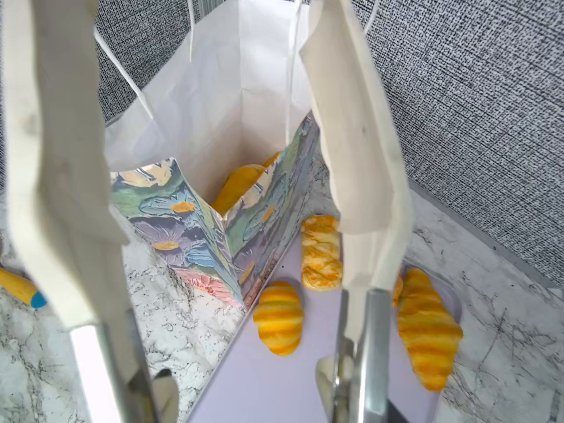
Side to side, the width of the striped croissant at <428, 328> is about 70 millimeters.
The camera sees the striped croissant at <428, 328> at a depth of 351 millimeters.
